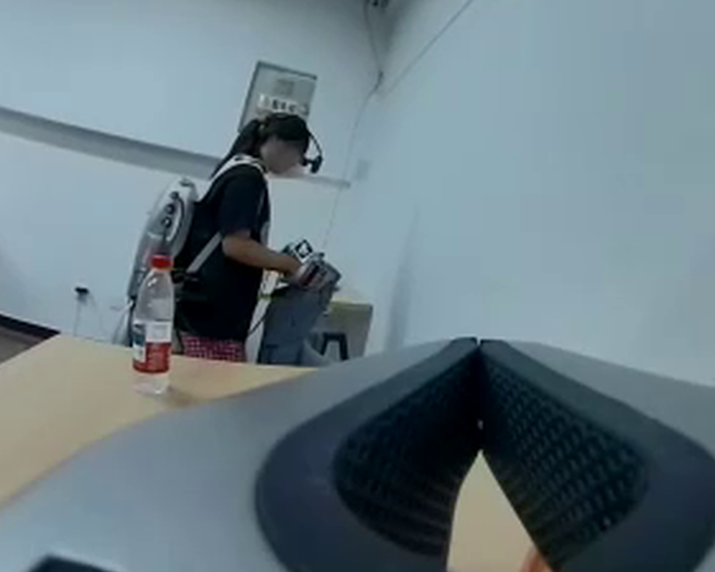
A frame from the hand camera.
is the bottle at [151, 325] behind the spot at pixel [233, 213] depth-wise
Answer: Nope
